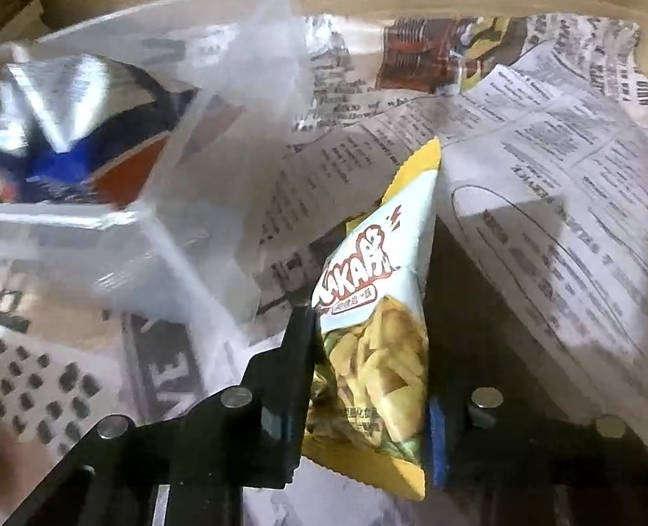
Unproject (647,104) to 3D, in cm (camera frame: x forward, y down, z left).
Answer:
(19.3, -10.0, -21.3)

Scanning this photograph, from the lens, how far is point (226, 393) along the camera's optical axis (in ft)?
0.274

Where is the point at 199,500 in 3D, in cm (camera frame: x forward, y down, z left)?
(5.6, 3.8, 2.0)

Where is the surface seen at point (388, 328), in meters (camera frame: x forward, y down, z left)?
(0.089, 0.015, -0.014)

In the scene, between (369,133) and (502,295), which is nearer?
(502,295)

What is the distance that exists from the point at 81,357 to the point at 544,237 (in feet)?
0.647

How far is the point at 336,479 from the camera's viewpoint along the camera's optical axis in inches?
4.34

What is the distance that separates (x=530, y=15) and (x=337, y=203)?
20.8 centimetres

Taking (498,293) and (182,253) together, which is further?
(498,293)

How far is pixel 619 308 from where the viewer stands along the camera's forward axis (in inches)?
4.95

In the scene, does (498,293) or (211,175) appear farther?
(498,293)

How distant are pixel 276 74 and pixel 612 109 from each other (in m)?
0.204

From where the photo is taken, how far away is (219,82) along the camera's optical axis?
11.4 cm

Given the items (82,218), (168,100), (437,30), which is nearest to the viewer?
(82,218)

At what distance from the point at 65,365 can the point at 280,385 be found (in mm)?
118

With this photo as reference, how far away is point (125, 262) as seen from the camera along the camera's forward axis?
0.106 meters

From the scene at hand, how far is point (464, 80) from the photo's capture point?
0.754 feet

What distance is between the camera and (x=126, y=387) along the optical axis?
0.137 m

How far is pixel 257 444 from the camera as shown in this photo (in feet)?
0.244

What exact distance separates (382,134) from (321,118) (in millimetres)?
39

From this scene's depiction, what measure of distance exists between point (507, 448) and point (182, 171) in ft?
0.311

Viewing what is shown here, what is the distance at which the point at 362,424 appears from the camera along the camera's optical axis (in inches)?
3.45

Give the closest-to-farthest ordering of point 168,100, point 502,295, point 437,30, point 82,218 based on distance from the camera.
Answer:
point 82,218
point 168,100
point 502,295
point 437,30
